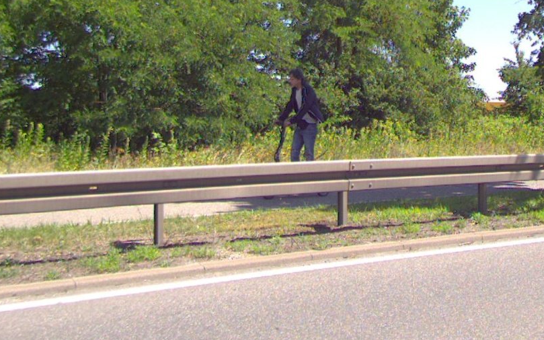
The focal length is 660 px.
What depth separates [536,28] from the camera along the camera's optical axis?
3026 centimetres

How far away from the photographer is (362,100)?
2159cm

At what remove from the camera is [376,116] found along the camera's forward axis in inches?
715

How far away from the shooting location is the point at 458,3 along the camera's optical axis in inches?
1152

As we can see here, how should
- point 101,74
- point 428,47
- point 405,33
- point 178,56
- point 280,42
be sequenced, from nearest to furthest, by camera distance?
point 178,56 → point 101,74 → point 280,42 → point 405,33 → point 428,47

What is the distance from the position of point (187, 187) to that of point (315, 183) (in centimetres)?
131

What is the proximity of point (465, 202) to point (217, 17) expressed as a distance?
331 inches

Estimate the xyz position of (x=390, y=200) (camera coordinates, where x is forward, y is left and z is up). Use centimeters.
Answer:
(860, -154, -38)

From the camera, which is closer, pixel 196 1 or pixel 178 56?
pixel 178 56

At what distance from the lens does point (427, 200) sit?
849 cm

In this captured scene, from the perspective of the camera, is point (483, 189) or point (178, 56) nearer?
point (483, 189)

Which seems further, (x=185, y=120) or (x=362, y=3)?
(x=362, y=3)

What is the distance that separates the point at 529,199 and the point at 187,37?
30.8 ft

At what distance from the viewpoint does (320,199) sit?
870 cm

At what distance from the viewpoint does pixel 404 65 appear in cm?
2487

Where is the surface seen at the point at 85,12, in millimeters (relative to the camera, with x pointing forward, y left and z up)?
(15342, 4293, 3513)

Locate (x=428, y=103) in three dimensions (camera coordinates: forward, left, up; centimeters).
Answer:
(2171, -523, 213)

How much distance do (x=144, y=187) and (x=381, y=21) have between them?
1908 centimetres

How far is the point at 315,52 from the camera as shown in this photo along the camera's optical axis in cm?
2247

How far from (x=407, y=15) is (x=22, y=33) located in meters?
12.0

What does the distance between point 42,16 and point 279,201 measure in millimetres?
9856

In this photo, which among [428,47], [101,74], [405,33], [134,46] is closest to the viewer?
[134,46]

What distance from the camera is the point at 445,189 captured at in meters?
9.95
